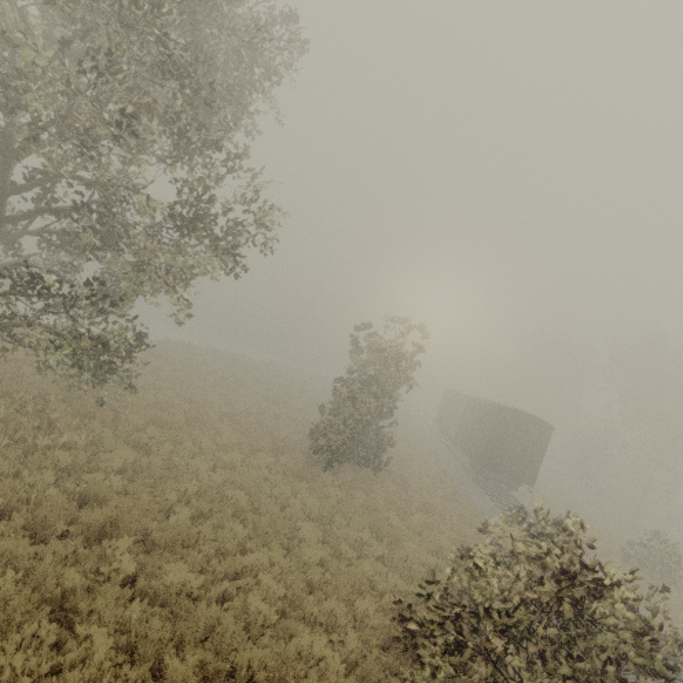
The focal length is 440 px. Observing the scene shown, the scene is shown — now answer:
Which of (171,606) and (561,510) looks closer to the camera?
(171,606)

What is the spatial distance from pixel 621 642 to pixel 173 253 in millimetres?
11202

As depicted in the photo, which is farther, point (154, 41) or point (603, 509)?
point (603, 509)

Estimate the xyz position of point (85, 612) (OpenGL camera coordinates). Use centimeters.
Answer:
(-358, -379, -647)

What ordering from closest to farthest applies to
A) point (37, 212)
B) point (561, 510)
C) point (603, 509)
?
point (37, 212)
point (561, 510)
point (603, 509)

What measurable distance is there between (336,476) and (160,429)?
23.1 feet

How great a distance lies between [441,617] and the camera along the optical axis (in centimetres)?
645

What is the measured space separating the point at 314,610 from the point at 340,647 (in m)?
0.79

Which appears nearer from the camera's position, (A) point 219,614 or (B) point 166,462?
(A) point 219,614

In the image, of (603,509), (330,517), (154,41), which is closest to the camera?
(154,41)

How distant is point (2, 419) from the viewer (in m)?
11.6

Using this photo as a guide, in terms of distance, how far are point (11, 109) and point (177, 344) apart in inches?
1298

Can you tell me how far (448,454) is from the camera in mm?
34376

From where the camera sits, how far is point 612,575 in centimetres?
631

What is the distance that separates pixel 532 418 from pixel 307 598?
20090 mm

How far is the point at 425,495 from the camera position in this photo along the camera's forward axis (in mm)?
20704

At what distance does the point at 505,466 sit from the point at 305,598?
63.4ft

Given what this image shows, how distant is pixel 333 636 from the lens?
802 centimetres

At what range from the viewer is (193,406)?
20.3 m

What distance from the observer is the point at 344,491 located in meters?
16.1

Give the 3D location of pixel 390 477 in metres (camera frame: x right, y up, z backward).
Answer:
(2.40, -6.46, -21.12)

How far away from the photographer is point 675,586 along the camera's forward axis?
67.4ft
